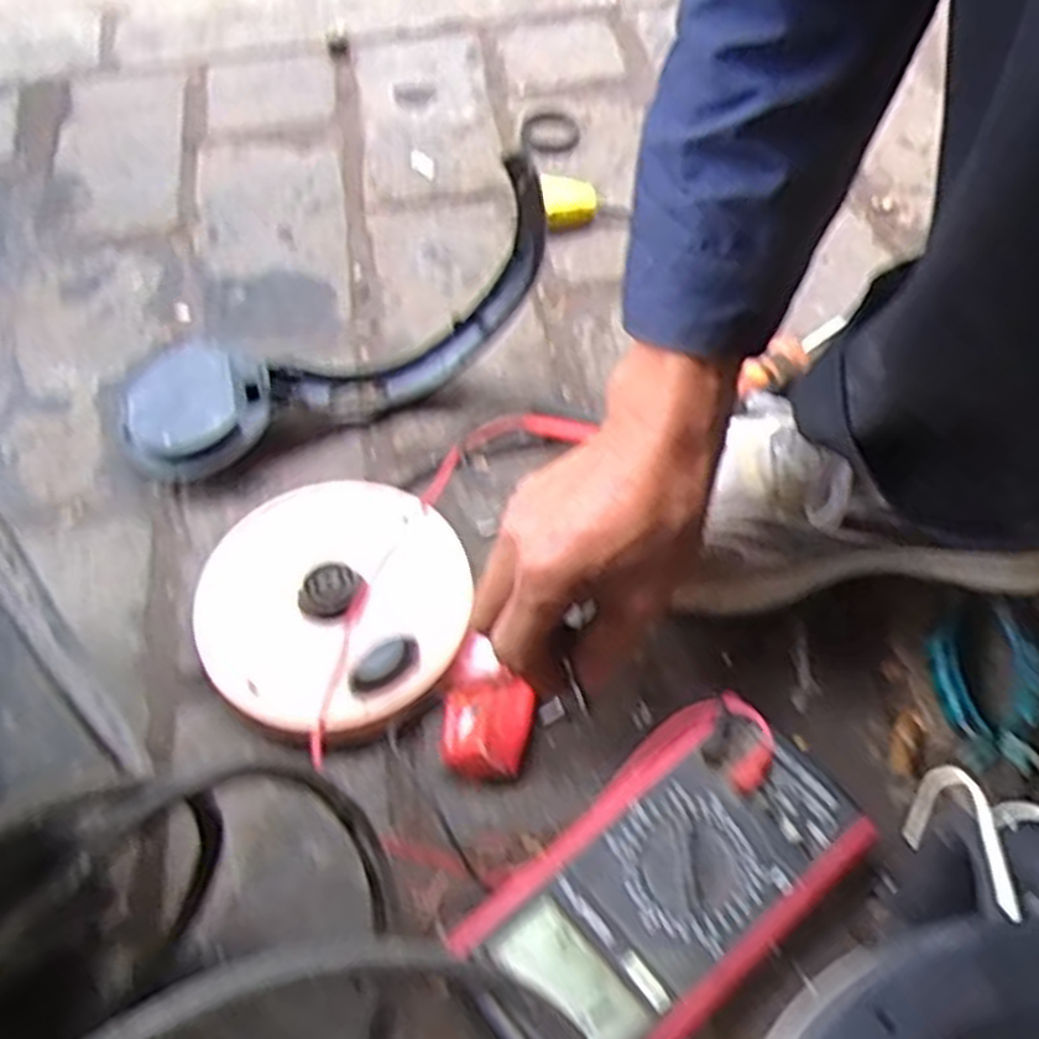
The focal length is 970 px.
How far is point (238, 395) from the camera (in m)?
0.508
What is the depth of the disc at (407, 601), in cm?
50.8
